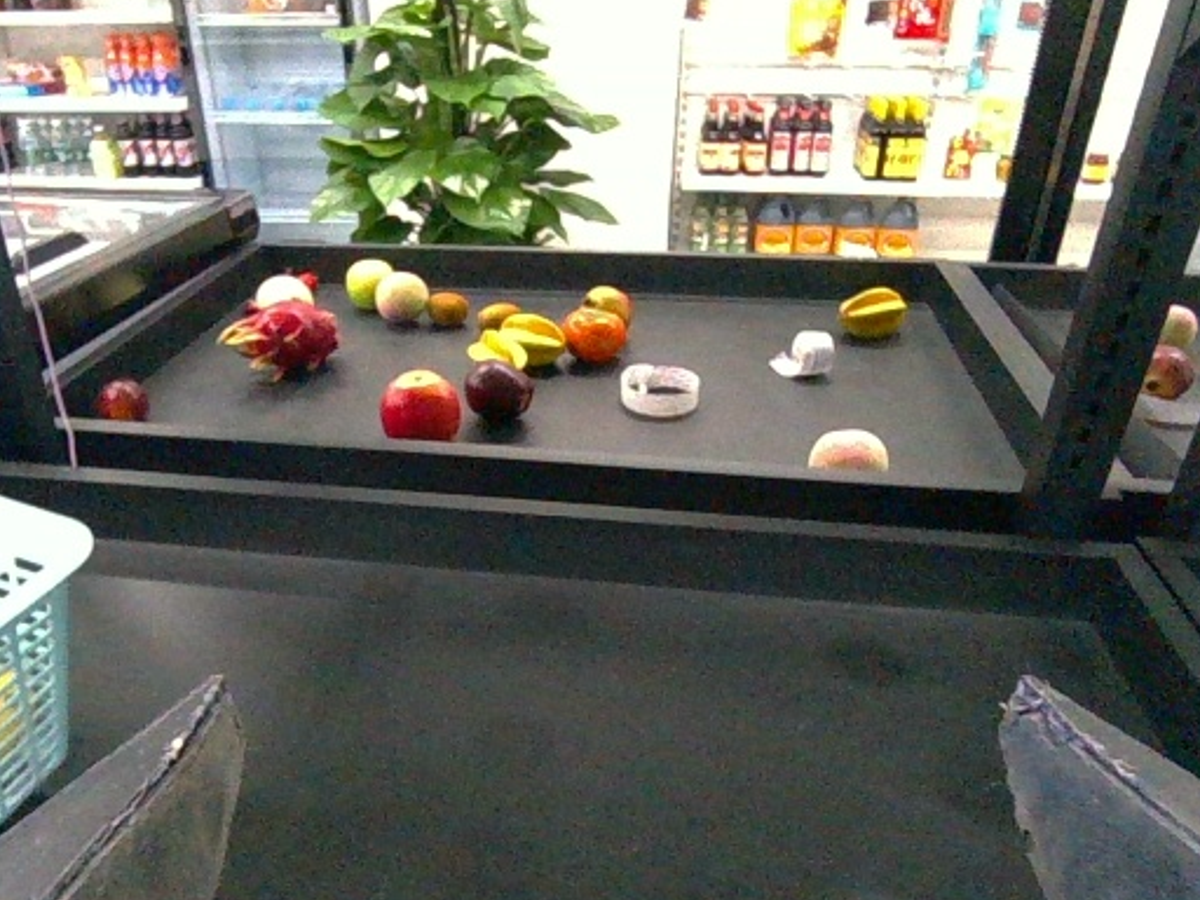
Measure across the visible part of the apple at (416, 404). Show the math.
True size: about 9.2 cm
Endpoints: (380, 404), (460, 404)
Apparent size = 460 - 380 = 80 px
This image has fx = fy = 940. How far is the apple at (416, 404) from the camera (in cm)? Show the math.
Distance from the camera = focal length * true size / apparent size = 940 * 9.2 / 80 = 108.1 cm
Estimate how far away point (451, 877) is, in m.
0.597
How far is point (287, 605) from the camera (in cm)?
83.5
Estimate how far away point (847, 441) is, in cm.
97.3
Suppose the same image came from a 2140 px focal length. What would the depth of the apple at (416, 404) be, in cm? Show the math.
Distance from the camera = focal length * true size / apparent size = 2140 * 9.2 / 80 = 246.1 cm
